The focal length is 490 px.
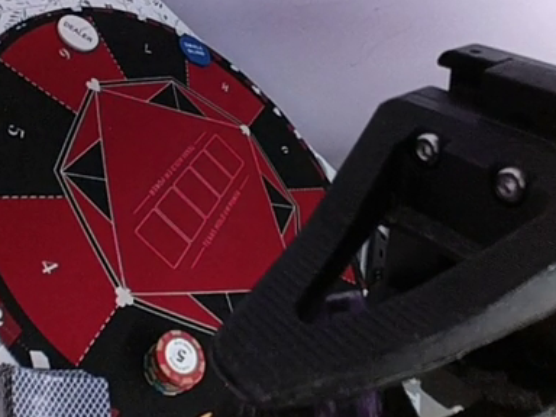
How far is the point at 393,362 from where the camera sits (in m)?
0.071

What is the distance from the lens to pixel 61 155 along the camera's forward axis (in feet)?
1.234

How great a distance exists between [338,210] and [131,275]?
12.21 inches

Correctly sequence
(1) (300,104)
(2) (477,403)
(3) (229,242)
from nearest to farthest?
(2) (477,403), (3) (229,242), (1) (300,104)

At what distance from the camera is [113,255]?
1.214 feet

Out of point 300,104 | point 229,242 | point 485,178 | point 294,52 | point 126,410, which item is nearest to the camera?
point 485,178

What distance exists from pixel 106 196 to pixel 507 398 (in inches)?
13.68

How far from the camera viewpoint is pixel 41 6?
434mm

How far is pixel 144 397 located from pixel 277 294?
0.944 feet

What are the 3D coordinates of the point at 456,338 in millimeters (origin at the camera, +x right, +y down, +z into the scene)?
(27, 21, 72)

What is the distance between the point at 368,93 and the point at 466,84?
589 mm

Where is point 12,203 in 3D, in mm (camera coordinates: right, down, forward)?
(-193, 1, 325)

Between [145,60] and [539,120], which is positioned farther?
[145,60]

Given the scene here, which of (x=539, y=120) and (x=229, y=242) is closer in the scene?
(x=539, y=120)

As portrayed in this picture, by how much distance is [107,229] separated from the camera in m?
0.379

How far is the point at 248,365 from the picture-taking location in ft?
0.241

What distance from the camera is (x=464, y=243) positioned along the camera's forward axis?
0.100 m

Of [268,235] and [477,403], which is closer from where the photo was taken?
[477,403]

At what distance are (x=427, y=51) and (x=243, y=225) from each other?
1.150ft

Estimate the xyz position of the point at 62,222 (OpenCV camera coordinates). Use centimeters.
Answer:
(-16.2, 1.3, 35.0)

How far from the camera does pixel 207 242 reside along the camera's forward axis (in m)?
0.451

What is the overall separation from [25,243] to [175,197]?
16.0 cm

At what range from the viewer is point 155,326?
366 millimetres
